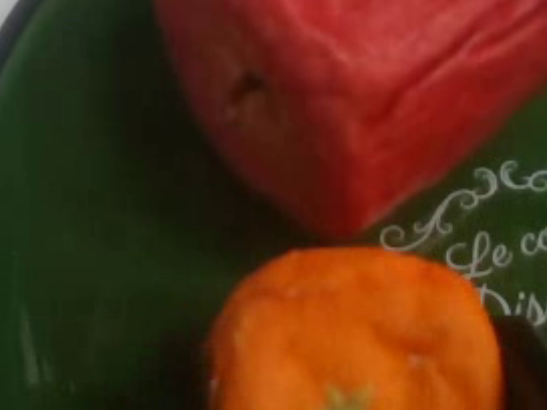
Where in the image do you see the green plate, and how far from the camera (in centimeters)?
(65, 230), 23.4 centimeters

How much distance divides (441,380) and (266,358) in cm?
2.4

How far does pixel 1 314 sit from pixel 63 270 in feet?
0.059

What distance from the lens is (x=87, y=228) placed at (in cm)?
23.7

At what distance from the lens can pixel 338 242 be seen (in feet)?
0.800

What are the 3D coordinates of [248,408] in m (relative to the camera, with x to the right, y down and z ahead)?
(-0.003, 0.028, 0.169)

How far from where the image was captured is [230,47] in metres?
0.213

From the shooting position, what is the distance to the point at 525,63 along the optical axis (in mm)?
213

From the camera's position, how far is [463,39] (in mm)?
203

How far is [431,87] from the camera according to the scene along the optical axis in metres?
0.203

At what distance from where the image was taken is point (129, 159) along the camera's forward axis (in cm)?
24.4

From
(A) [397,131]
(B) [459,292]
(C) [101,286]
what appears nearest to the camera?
(B) [459,292]

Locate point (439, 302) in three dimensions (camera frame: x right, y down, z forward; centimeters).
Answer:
(2.3, 1.4, 17.9)

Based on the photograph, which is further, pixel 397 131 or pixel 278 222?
pixel 278 222

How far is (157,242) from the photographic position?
0.242 m

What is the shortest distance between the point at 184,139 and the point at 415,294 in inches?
3.27

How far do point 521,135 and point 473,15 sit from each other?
0.197ft

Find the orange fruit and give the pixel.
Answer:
(358,408)
